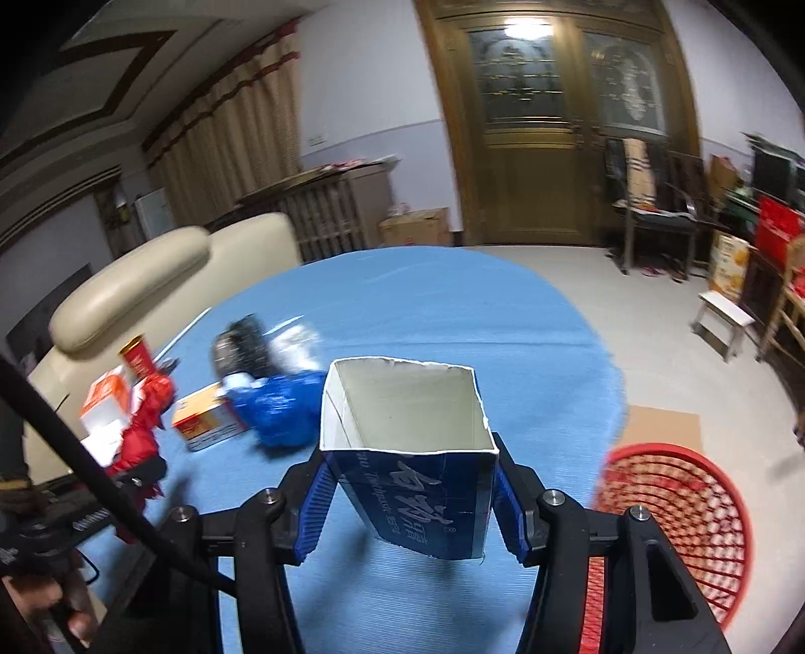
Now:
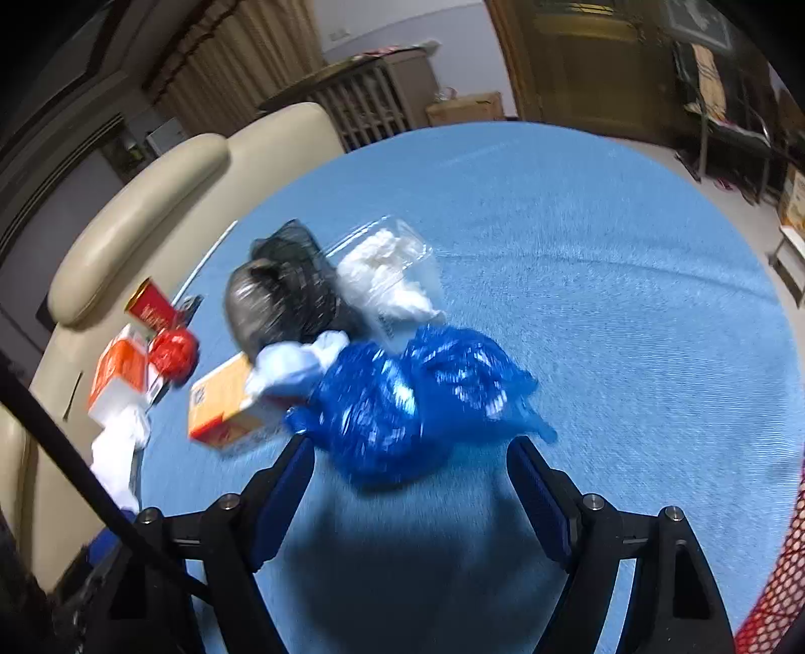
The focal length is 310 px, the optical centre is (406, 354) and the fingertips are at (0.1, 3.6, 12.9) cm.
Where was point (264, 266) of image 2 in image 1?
[235, 335]
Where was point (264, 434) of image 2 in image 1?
[219, 433]
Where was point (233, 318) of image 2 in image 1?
[215, 357]
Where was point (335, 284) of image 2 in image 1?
[268, 352]
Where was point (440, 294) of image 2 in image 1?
[326, 361]
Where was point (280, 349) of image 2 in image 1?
[237, 375]
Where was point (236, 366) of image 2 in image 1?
[210, 389]
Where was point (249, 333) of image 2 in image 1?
[222, 366]
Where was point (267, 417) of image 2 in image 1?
[223, 419]
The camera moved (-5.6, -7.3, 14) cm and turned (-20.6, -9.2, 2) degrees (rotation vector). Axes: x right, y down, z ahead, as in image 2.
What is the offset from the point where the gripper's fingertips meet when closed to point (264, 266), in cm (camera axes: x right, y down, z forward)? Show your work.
In image 1: (235, 335)
Lens distortion: too large to triangulate
Depth by eye ≈ 14.5 cm
Right of the camera ≈ -7.4 cm
Down from the camera ≈ -4.6 cm
Offset = (right, down, depth) - fingertips = (-7.4, -4.6, 14.5) - (0.1, 3.6, 12.9) = (-7.5, -8.2, 1.6) cm
Between the fingers? no
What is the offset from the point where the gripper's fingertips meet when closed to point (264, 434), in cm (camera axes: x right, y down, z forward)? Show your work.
In image 1: (219, 433)
Lens distortion: too large to triangulate
Depth by eye ≈ 17.8 cm
Right of the camera ≈ -9.0 cm
Down from the camera ≈ 5.1 cm
Offset = (right, down, depth) - fingertips = (-9.0, 5.1, 17.8) - (0.1, 3.6, 12.9) = (-9.1, 1.5, 4.9) cm
Between the fingers? no
